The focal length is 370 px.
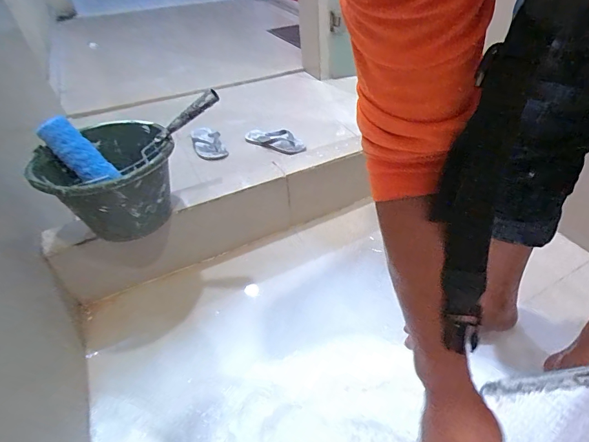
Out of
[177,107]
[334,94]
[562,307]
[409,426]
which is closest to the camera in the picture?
[409,426]

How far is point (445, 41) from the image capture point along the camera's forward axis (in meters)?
0.248

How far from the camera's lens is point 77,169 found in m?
0.755

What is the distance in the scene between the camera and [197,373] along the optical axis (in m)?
0.725

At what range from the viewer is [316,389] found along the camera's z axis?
0.684 m

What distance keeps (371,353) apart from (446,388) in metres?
0.395

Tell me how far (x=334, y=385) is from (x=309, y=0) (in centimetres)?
154.2

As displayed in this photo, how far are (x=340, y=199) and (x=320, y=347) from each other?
42.4 centimetres

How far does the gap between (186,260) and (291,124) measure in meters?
0.822

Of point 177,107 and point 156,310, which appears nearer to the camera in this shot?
point 156,310

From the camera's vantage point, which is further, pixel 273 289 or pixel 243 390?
pixel 273 289

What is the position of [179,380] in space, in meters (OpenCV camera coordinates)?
(-0.211, 0.297, 0.715)

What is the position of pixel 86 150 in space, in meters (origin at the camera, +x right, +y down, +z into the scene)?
(-0.404, -0.139, 0.772)

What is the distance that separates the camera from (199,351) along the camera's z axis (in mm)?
761

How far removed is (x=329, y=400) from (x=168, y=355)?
32.7 cm

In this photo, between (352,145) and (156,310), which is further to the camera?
(352,145)

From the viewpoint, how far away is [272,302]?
82.9cm

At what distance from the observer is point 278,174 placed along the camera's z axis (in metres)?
0.924

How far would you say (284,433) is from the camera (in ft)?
2.066

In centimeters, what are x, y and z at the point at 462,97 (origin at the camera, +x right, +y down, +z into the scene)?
(13.3, -9.7, 28.1)

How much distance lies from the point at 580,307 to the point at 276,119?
3.951ft

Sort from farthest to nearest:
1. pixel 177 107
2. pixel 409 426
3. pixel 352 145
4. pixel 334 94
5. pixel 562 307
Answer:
pixel 177 107 > pixel 334 94 > pixel 352 145 > pixel 562 307 > pixel 409 426

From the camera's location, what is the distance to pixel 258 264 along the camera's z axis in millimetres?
918
